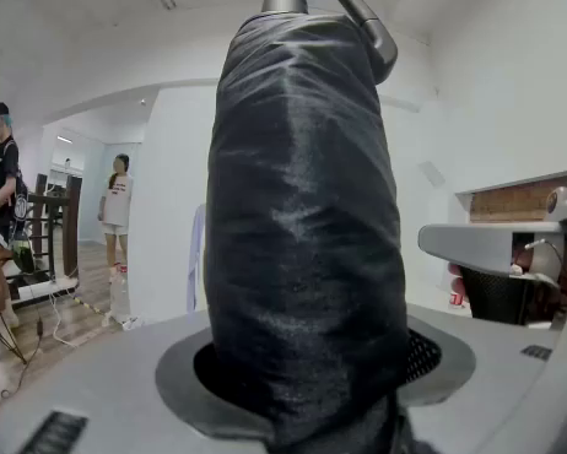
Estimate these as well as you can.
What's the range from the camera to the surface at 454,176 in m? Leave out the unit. 0.99
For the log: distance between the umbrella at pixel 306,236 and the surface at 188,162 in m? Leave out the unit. 1.57
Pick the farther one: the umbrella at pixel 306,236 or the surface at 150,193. surface at 150,193
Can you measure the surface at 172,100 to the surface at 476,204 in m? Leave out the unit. 2.59
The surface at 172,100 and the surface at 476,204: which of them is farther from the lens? surface at 172,100
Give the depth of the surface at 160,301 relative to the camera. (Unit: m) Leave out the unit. 1.42
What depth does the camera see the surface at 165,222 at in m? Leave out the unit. 1.39
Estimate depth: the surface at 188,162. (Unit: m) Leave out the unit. 1.34
